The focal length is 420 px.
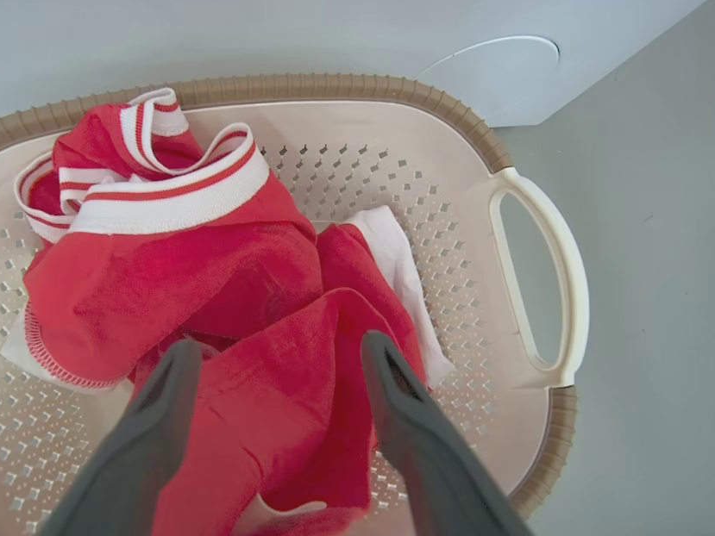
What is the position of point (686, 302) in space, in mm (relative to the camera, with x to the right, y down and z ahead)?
(315, 33, 444)

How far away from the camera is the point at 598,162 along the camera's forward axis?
441 millimetres

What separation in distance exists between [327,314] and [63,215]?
130 millimetres

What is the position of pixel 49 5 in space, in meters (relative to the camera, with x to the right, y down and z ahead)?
(-0.125, -0.109, 0.152)

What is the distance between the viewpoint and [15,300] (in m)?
0.19

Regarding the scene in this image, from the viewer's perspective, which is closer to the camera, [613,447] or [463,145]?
[463,145]

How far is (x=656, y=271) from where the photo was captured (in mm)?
439

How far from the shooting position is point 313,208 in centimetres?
29.5

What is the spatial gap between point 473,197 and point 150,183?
17.2 centimetres

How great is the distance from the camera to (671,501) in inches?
15.81

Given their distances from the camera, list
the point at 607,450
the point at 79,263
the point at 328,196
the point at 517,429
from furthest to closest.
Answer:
the point at 607,450 > the point at 328,196 > the point at 517,429 > the point at 79,263

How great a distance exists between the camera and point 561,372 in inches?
8.57

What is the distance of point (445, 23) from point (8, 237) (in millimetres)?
254

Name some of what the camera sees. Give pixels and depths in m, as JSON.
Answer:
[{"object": "clothes", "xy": [190, 271], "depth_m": 0.177}, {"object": "basket", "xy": [346, 85], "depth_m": 0.217}]

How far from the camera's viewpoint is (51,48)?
6.80 inches

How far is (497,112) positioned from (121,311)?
13.05 inches

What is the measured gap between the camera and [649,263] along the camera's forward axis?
43.8cm

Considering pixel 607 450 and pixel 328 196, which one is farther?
pixel 607 450
